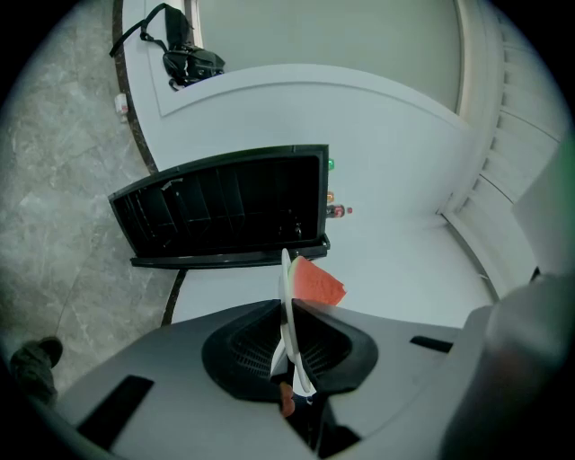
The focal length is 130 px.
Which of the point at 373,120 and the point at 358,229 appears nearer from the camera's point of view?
the point at 373,120

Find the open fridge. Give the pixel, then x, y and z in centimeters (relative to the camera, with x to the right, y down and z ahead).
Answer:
(225, 211), at (-39.0, -12.0, 79.4)

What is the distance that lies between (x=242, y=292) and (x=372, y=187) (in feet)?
3.65

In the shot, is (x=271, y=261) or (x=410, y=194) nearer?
(x=271, y=261)

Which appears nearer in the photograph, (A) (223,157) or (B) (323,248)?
(A) (223,157)

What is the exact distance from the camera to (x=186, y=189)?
693 millimetres

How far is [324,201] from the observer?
489 millimetres

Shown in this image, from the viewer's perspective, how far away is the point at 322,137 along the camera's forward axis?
62.7 cm

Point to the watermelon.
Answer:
(314, 281)

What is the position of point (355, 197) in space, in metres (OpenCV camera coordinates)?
(0.451, -0.226, 0.841)

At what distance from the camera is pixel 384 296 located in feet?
2.16

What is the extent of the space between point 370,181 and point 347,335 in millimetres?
965

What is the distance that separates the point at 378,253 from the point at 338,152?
71.5 centimetres

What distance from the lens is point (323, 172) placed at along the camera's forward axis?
0.43 m

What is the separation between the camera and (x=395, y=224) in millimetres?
989

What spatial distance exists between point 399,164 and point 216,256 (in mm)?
1203

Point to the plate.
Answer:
(289, 332)

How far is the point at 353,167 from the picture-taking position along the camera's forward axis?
724 mm

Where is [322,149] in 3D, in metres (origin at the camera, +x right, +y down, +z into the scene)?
(0.111, -0.265, 0.397)

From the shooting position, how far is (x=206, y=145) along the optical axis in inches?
23.50
